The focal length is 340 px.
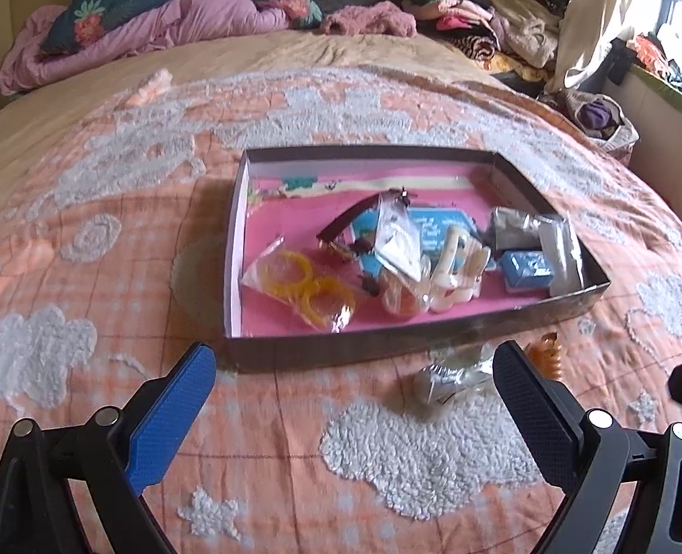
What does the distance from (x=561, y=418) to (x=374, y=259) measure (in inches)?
8.64

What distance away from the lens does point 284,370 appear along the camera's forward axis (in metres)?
0.209

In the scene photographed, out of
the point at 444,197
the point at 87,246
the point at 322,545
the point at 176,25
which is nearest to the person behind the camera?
the point at 322,545

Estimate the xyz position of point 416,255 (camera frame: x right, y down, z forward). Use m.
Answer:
(0.052, -0.015, 0.235)

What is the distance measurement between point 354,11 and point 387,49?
415mm

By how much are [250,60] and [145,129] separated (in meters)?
0.479

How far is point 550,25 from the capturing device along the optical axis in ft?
3.805

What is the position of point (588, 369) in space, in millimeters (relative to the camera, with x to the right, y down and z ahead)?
(198, 80, 218)

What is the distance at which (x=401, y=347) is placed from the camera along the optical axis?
8.39 inches

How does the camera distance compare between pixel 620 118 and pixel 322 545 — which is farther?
pixel 620 118

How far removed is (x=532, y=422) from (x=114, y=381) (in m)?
0.233

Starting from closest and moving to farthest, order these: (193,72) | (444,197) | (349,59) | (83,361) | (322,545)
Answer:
(322,545), (83,361), (444,197), (193,72), (349,59)

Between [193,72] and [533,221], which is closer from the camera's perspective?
[533,221]

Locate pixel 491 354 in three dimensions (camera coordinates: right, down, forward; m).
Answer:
(0.102, 0.054, 0.213)

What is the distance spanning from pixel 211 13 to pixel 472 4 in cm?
119.9

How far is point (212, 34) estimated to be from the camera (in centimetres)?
104.1

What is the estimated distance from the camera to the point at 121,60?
3.113ft

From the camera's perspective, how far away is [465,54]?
1.277m

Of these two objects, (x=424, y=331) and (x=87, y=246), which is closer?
(x=424, y=331)

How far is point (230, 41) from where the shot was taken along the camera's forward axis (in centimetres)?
102.0

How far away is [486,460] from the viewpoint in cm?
17.6

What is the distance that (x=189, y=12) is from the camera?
3.117 ft

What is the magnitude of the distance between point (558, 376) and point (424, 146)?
10.87 inches
